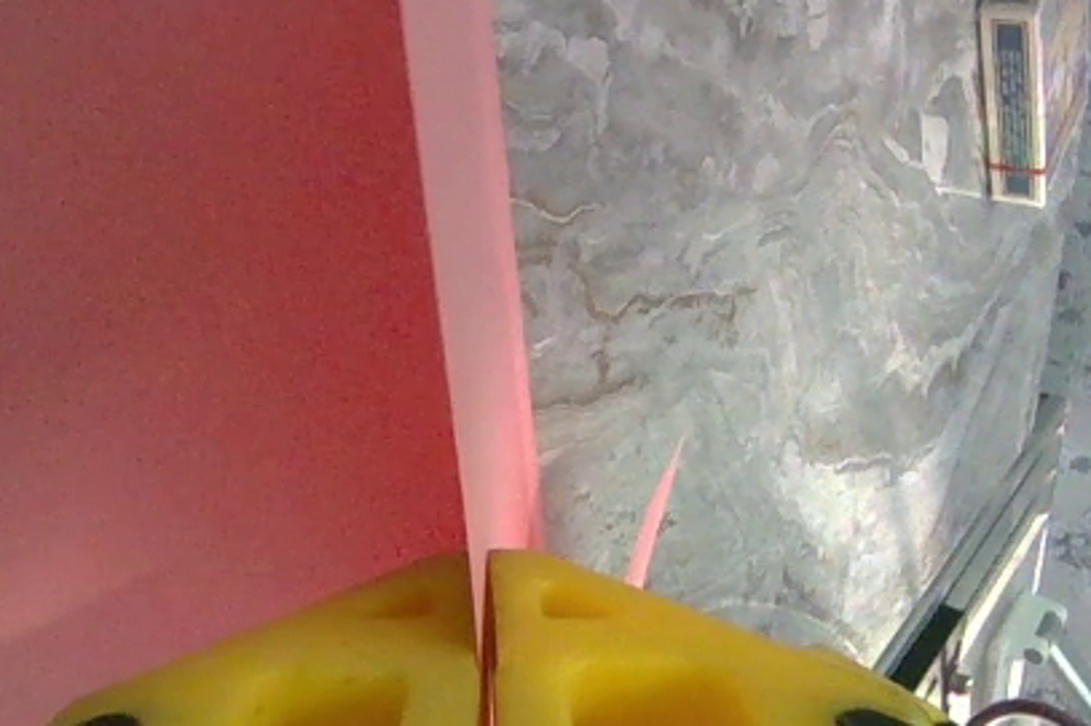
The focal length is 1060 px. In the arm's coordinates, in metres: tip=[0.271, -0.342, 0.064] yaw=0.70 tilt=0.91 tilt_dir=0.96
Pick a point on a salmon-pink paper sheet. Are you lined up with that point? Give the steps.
Salmon-pink paper sheet: at (89, 129)
Spot straight below the gripper: (194, 466)
Offset right in the picture ≈ -0.010 m
Offset up in the picture ≈ 0.040 m
Picture right, in the arm's axes = (cos(yaw), sin(yaw)) = (cos(0.70), sin(0.70)) = (0.765, 0.644)
Picture up, in the arm's axes = (-sin(yaw), cos(yaw)) = (-0.644, 0.765)
Move = offset right × picture right + offset up × picture up = -0.010 × (0.765, 0.644) + 0.040 × (-0.644, 0.765) = (-0.033, 0.024) m
Target = tip + move = (0.271, -0.342) + (-0.033, 0.024) = (0.238, -0.318) m
Length of the move = √((-0.033)² + 0.024²) = 0.041 m
Lined up (within 0.02 m)? 0.041 ≥ 0.02, so no
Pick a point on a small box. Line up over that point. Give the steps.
Small box: at (1036, 9)
Spot straight below the gripper: (194, 466)
Offset right in the picture ≈ 0.304 m
Offset up in the picture ≈ 0.040 m
Picture right, in the arm's axes = (cos(yaw), sin(yaw)) = (cos(0.70), sin(0.70)) = (0.765, 0.644)
Picture up, in the arm's axes = (-sin(yaw), cos(yaw)) = (-0.644, 0.765)
Move = offset right × picture right + offset up × picture up = 0.304 × (0.765, 0.644) + 0.040 × (-0.644, 0.765) = (0.207, 0.226) m
Target = tip + move = (0.271, -0.342) + (0.207, 0.226) = (0.478, -0.116) m
Length of the move = √(0.207² + 0.226²) = 0.306 m
Already lined up (within 0.02 m)? 0.306 ≥ 0.02, so no
